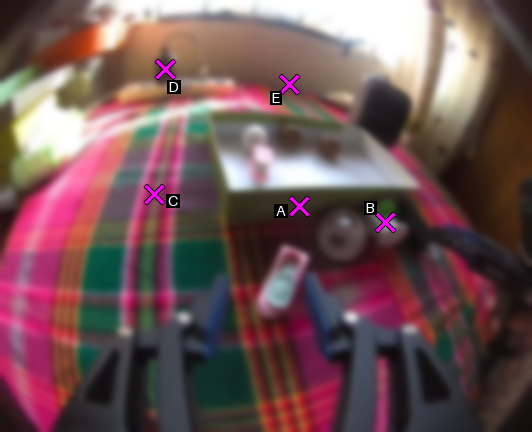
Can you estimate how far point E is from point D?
38 cm

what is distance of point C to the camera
16 cm

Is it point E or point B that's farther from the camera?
point E

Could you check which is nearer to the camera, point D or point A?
point A

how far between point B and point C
21 cm

